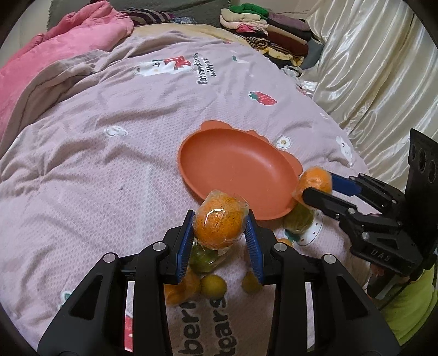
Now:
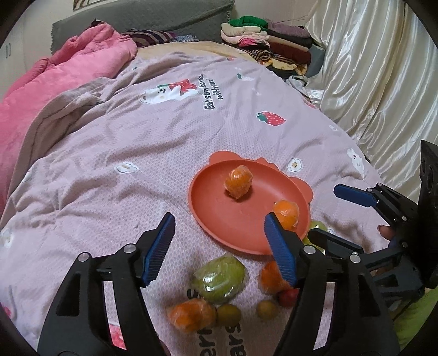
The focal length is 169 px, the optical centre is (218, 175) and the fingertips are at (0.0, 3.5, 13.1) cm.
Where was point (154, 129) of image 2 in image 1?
[146, 98]
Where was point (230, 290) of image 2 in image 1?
[215, 258]
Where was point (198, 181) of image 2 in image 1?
[187, 146]
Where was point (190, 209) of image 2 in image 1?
[177, 173]
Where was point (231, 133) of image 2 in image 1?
[222, 107]
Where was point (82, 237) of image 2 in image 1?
[65, 200]
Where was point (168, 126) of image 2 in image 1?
[160, 95]
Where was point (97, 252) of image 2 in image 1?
[79, 215]
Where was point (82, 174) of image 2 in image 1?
[70, 136]
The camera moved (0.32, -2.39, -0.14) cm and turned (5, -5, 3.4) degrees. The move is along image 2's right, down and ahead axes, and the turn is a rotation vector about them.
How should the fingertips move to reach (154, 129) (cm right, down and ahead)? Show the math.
Same point in image 1: (146, 98)
Lens distortion: too large to triangulate
Estimated depth ≈ 26.6 cm
Right of the camera ≈ -11.0 cm
Down from the camera ≈ -7.7 cm
Offset = (right, down, depth) - fingertips = (-11.0, -7.7, 26.6) - (0.0, 3.5, 13.1) = (-11.0, -11.2, 13.5) cm
Would the fingertips close on that exact spot? no
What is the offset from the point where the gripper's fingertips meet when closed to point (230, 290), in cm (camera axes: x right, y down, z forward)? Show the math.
Same point in image 1: (215, 258)
Lens distortion: too large to triangulate
Estimated depth ≈ 12.8 cm
Right of the camera ≈ 1.1 cm
Down from the camera ≈ 10.6 cm
Offset = (right, down, depth) - fingertips = (1.1, 10.6, 12.8) - (0.0, 3.5, 13.1) = (1.1, 7.1, -0.3) cm
Would the fingertips close on that exact spot? no
